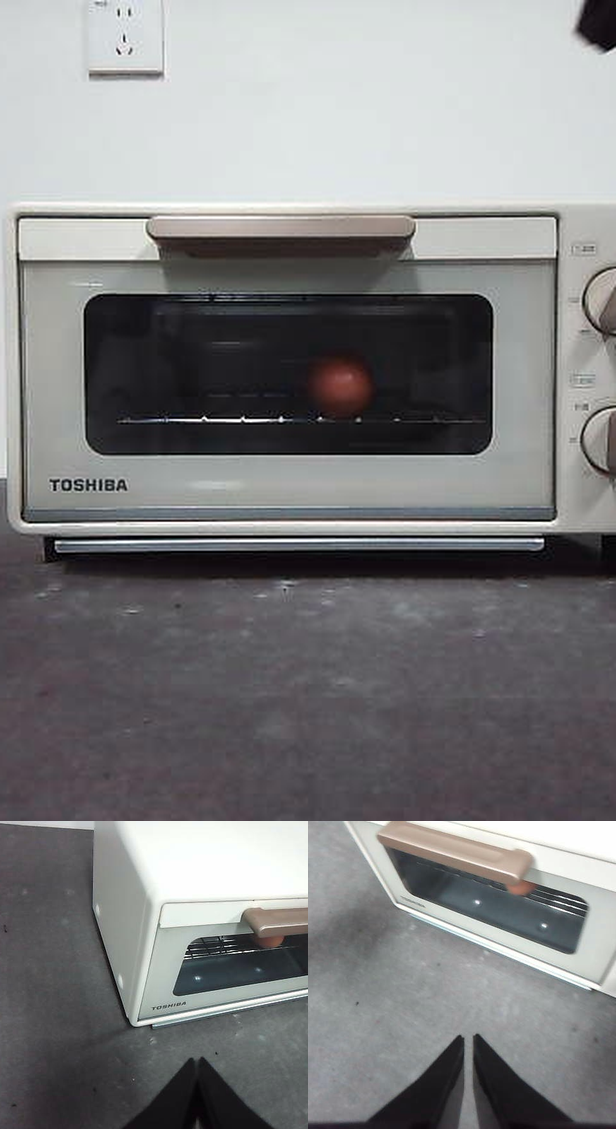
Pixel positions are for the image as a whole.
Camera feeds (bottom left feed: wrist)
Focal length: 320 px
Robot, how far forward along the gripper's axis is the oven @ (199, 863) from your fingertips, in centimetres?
17.7
